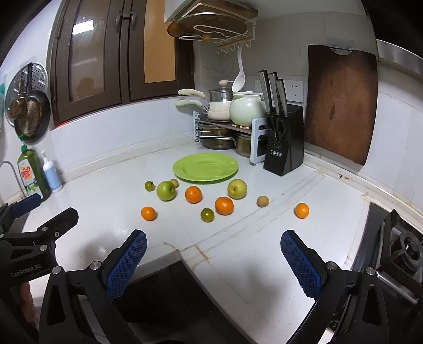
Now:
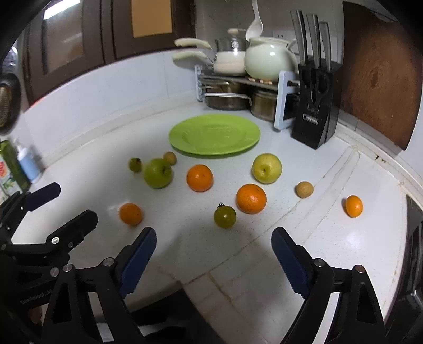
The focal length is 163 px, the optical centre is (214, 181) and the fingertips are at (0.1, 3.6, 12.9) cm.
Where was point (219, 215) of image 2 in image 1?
[203, 214]
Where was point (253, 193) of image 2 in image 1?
[224, 201]
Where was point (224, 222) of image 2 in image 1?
[206, 217]
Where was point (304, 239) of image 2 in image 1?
[259, 229]
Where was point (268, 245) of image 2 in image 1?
[233, 231]
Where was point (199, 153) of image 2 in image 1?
[194, 180]
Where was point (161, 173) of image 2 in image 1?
[169, 191]
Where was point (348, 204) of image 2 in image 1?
[297, 209]
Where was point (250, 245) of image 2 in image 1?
[222, 231]
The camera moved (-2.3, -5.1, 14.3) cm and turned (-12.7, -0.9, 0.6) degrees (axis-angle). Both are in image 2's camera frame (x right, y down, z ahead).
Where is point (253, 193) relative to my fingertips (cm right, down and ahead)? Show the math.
In image 1: (224, 201)
Lens distortion: small
Without the rotation = (224, 201) rotated by (12.7, 0.9, -0.6) degrees = (227, 165)
Shift in y = 165 − 193 = -28 px
Pixels from centre = 165 − 181 = -16 px
Depth = (focal length × move down − pixels from centre × move ahead) / shift = (163 × (-5.1) − (-16) × 14.3) / (-28) = (-831.3 − (-228.8)) / (-28) = -602.5 / (-28) = 21.5 cm
Right of the camera ≈ 5.4 cm
Down from the camera ≈ 1.6 cm
From the fingertips = (right, down, depth) − fingertips = (5.4, 1.6, 21.5) − (0.1, 3.6, 12.9) = (5.3, -2.0, 8.6) cm
Would closing now pinch that exact spot? no
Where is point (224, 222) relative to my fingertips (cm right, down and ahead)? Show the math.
In image 1: (206, 217)
Lens distortion: small
Without the rotation = (206, 217) rotated by (12.7, 0.9, -0.6) degrees = (209, 180)
Shift in y = 180 − 222 = -42 px
Pixels from centre = 180 − 181 = -1 px
Depth = (focal length × move down − pixels from centre × move ahead) / shift = (163 × (-5.1) − (-1) × 14.3) / (-42) = (-831.3 − (-14.3)) / (-42) = -817 / (-42) = 19.5 cm
Right of the camera = (x − centre x) × depth / focal length = (224 − 214) × 19.5 / 163 = 1.2 cm
Down from the camera = (y − centre y) × depth / focal length = (222 − 181) × 19.5 / 163 = 4.9 cm
From the fingertips = (right, down, depth) − fingertips = (1.2, 4.9, 19.5) − (0.1, 3.6, 12.9) = (1.1, 1.3, 6.6) cm
Would closing now pinch that exact spot? no
